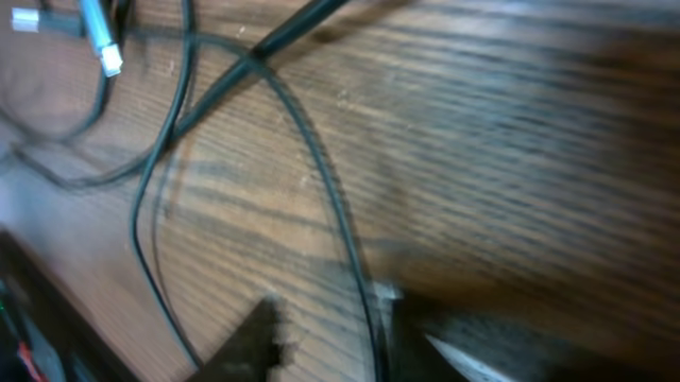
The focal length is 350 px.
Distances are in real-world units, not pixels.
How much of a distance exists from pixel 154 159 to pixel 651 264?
17.3 centimetres

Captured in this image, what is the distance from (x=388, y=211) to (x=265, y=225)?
0.172ft

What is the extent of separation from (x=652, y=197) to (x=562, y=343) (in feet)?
0.122

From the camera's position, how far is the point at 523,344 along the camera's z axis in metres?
0.082

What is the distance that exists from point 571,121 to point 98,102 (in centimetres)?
20.6

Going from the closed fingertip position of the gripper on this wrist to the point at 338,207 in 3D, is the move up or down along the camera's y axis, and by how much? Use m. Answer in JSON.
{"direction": "up", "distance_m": 0.029}

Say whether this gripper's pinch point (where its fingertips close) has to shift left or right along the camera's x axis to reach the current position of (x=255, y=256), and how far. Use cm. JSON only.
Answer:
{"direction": "left", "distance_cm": 3.2}

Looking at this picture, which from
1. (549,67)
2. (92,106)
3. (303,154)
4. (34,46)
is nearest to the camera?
(549,67)

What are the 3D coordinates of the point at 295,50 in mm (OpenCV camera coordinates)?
(-12, -40, 99)

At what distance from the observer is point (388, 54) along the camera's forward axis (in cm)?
8.4

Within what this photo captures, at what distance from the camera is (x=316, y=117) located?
0.101 meters

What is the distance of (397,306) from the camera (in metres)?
0.101

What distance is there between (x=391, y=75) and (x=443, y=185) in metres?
0.030

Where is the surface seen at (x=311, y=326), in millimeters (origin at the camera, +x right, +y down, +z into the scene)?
(-9, 50, 127)

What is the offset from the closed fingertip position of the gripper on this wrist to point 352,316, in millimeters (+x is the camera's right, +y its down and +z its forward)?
(5, 7, 19)

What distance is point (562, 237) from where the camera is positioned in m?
0.072

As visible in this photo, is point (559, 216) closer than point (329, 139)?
Yes

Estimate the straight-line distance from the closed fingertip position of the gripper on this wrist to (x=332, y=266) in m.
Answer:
0.020

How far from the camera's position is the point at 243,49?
0.110 metres

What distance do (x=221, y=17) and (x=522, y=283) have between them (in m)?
0.118

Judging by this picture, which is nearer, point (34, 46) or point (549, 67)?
point (549, 67)

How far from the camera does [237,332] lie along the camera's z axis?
0.242 feet

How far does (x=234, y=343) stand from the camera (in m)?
0.069

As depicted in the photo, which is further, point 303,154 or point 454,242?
point 303,154

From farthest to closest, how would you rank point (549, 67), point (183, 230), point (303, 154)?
point (183, 230)
point (303, 154)
point (549, 67)

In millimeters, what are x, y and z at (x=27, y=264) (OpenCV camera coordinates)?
(-318, 77, 350)

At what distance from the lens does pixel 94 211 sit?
224 mm
